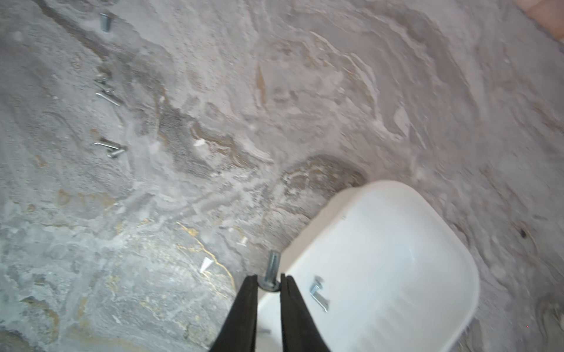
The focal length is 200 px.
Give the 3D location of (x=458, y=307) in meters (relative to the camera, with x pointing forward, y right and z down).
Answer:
(0.203, 0.194, 0.129)

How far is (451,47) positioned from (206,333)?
0.465m

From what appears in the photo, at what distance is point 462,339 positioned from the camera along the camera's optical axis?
265 millimetres

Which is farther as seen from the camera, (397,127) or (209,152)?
(397,127)

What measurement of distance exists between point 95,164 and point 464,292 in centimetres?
41.6

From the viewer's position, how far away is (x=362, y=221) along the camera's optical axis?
247 millimetres

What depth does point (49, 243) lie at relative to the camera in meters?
0.215

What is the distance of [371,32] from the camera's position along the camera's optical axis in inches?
10.03

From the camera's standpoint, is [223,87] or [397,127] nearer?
[223,87]

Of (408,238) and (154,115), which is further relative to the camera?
(408,238)

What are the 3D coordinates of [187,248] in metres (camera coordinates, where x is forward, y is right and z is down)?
(0.230, -0.096, 0.082)

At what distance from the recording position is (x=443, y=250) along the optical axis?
0.216m

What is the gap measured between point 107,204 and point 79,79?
0.440 ft

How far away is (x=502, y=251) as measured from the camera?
271 mm

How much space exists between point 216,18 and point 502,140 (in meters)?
0.408

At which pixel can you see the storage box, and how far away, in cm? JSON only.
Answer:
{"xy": [397, 238], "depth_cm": 25.2}

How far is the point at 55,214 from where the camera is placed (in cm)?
21.6

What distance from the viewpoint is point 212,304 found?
232 millimetres
